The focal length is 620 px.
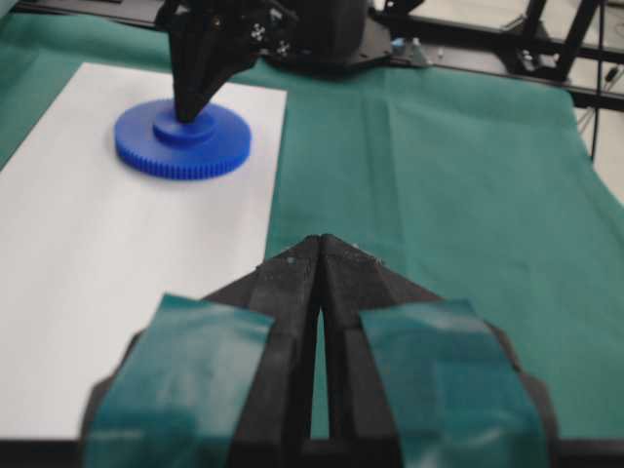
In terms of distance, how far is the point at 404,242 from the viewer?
52.8cm

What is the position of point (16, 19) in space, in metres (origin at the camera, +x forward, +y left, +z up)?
(0.768, 0.356, 0.261)

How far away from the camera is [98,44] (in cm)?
74.3

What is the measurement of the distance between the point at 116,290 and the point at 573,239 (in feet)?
1.330

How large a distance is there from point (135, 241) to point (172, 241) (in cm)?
2.8

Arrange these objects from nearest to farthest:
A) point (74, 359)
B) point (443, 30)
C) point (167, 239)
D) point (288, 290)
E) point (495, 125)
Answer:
point (288, 290) < point (74, 359) < point (167, 239) < point (495, 125) < point (443, 30)

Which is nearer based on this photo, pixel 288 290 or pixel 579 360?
pixel 288 290

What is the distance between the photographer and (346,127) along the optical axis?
672 millimetres

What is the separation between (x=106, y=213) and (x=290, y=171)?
0.176 m

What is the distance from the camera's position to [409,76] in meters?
0.796

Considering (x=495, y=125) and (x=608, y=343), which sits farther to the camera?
(x=495, y=125)

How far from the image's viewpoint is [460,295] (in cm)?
48.4

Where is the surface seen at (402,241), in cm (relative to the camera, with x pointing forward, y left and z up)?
(52.9, -8.5, -1.0)

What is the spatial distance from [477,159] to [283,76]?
0.252m

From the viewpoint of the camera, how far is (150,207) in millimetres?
512

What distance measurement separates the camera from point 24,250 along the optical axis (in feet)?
1.479

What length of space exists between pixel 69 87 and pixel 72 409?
40.9 cm

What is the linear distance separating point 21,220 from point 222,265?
0.522ft

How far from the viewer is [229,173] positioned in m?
0.569

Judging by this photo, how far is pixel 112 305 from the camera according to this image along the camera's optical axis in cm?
42.1

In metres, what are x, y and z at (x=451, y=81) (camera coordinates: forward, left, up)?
(0.790, -0.191, 0.189)

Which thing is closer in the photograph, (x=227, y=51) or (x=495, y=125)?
(x=227, y=51)

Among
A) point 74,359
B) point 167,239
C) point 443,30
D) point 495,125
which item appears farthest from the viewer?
point 443,30
